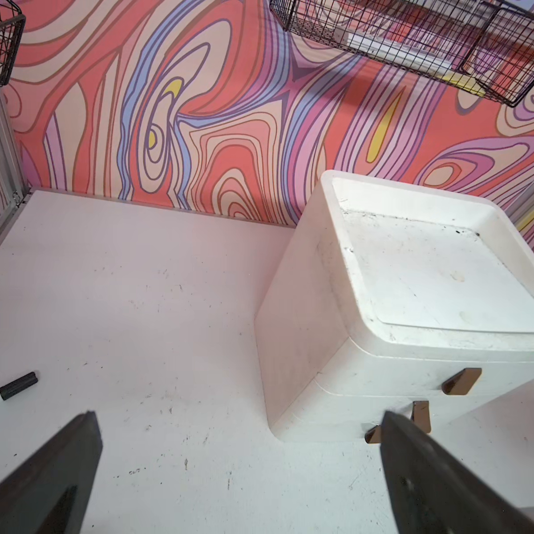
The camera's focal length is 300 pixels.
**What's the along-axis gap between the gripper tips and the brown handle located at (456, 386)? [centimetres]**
The brown handle located at (456, 386) is 14.8 cm ahead.

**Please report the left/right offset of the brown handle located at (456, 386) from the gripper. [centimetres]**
Something like 21.5 cm to the right.

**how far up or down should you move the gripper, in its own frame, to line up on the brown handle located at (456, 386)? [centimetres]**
The up/down offset of the brown handle located at (456, 386) from the tool axis, in the gripper's own frame, is 14.7 cm down.

